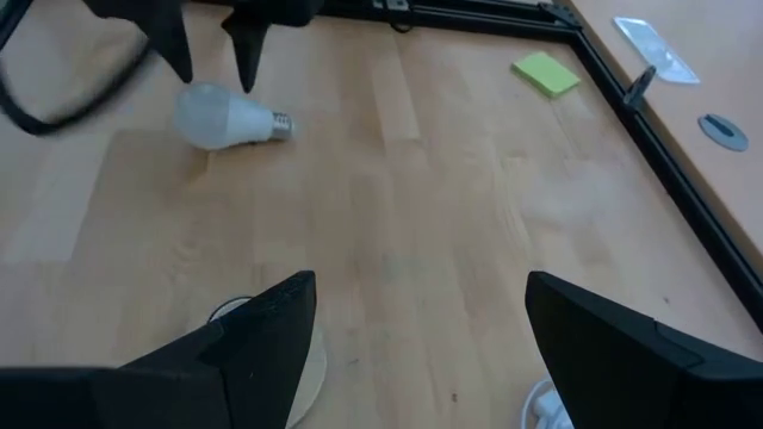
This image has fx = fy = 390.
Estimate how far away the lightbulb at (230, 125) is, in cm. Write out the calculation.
Real size ≈ 8.4 cm
Endpoints: (175, 102), (266, 140)
Apparent size = √((266 - 175)² + (140 - 102)²) = 99 px
Depth = focal length · real size / apparent size = 390 · 8.4 / 99 = 33.1 cm
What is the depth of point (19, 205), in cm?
30.2
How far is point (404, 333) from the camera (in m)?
0.305
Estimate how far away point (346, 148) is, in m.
0.403
